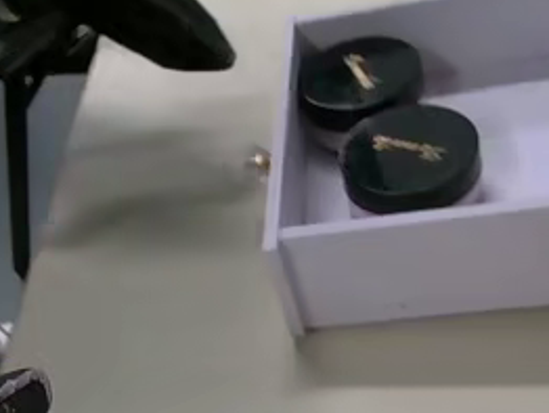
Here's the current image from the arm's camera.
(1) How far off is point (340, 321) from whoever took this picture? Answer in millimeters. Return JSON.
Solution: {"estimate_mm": 311}
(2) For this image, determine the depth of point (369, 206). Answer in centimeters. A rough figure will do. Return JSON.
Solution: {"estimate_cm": 32}
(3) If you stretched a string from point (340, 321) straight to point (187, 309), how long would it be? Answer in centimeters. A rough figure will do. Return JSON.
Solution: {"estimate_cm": 6}
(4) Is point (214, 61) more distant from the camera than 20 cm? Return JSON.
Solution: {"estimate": true}
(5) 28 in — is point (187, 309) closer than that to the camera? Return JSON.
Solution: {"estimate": true}
